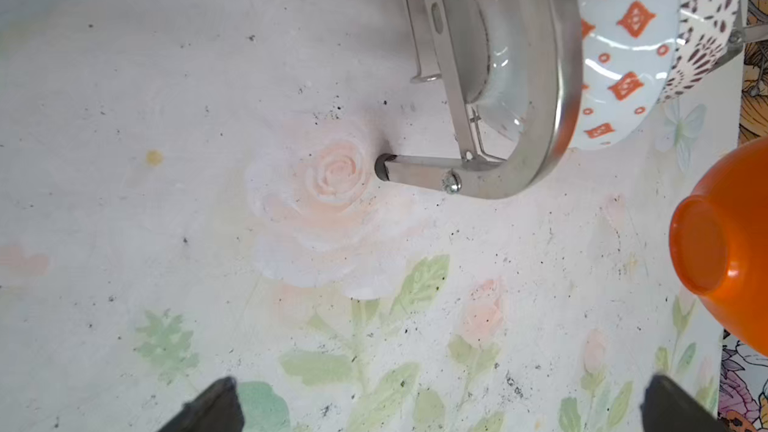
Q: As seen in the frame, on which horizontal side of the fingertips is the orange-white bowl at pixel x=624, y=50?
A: Right
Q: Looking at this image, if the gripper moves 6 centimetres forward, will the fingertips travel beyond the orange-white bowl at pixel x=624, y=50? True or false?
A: False
